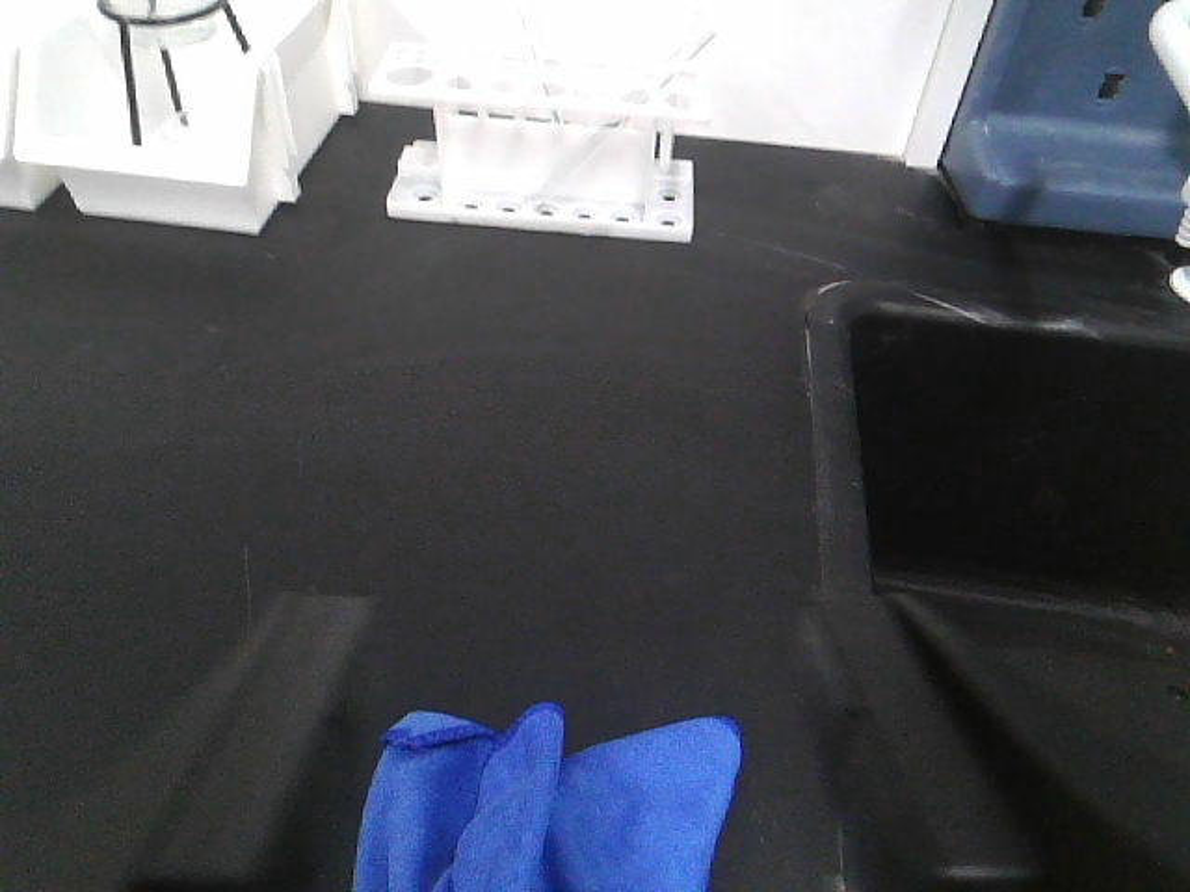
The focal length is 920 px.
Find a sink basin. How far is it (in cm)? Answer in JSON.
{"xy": [1001, 617], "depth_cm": 76.0}
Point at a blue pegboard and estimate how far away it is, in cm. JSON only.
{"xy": [1071, 125], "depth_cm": 68.9}
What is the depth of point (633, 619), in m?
0.43
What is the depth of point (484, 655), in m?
0.41
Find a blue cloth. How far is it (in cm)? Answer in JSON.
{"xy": [476, 809], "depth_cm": 35.7}
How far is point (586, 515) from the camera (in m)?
0.47
